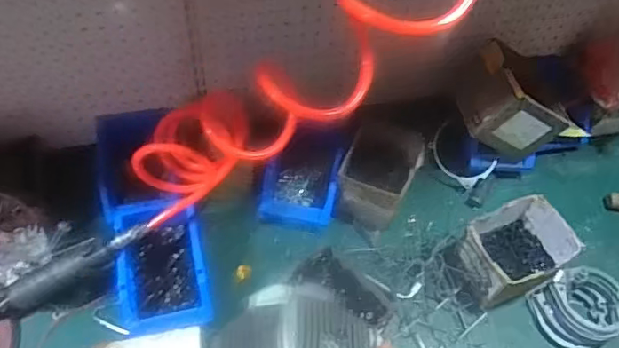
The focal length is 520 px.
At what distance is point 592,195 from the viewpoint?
0.944m

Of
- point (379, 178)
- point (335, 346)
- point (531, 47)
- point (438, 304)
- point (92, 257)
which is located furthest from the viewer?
point (531, 47)

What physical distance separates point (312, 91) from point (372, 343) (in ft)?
1.720

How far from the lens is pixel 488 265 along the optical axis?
29.50 inches

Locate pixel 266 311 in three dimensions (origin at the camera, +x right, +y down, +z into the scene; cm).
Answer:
(-3.9, 12.5, 47.6)

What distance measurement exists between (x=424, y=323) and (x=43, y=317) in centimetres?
55.0

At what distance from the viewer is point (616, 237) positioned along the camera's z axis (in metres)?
0.891

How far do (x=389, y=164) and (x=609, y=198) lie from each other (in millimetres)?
398

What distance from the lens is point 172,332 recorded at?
70.0 centimetres

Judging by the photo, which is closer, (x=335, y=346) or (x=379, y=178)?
(x=335, y=346)

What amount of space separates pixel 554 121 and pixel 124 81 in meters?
0.681

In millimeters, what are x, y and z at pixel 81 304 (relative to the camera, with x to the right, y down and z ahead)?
(-335, 191, 769)

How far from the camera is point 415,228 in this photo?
0.865 meters

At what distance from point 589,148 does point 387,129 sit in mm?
418

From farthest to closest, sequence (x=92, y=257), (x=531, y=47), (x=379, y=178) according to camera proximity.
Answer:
(x=531, y=47) → (x=379, y=178) → (x=92, y=257)

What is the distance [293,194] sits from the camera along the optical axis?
0.885 metres

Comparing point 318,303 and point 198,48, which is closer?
point 318,303

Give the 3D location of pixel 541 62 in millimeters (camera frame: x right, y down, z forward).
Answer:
(450, -216, 1022)

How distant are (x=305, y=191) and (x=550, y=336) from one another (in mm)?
435

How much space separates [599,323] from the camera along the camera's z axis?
76.8cm

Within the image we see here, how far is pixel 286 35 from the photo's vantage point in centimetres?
84.3

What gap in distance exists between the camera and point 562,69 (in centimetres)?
100.8

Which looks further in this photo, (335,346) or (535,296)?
(535,296)
